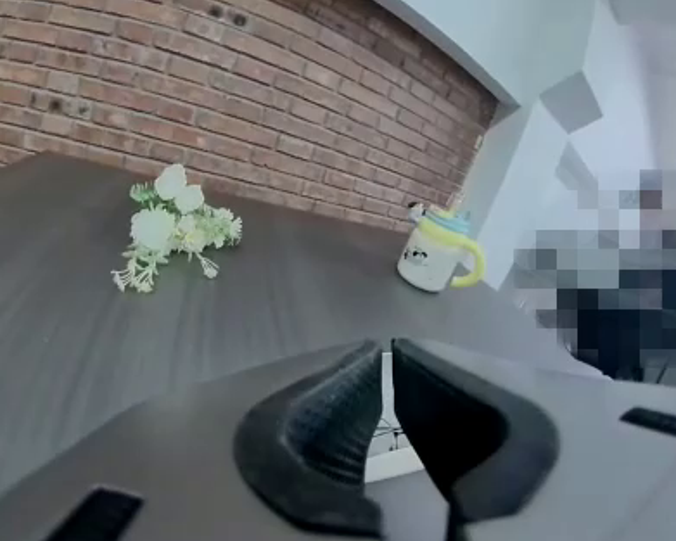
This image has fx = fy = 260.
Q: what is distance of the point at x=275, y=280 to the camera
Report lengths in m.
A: 0.399m, roughly.
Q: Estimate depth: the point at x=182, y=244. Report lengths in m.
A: Depth: 0.347m.
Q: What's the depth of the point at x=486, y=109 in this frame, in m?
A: 0.854m.
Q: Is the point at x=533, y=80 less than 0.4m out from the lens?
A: No
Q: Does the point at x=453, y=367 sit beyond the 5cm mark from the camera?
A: Yes
